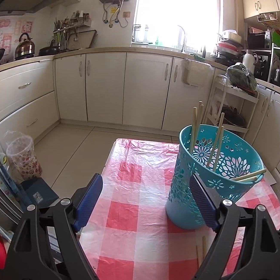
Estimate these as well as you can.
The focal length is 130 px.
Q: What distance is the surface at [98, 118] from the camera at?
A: From the lens, the surface at [98, 118] is about 125.9 cm away.
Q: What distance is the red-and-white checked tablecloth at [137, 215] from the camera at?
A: From the lens, the red-and-white checked tablecloth at [137, 215] is about 21.8 cm away.
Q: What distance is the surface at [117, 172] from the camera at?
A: From the lens, the surface at [117, 172] is about 30.1 cm away.
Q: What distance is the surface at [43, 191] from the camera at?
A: From the lens, the surface at [43, 191] is about 62.0 cm away.
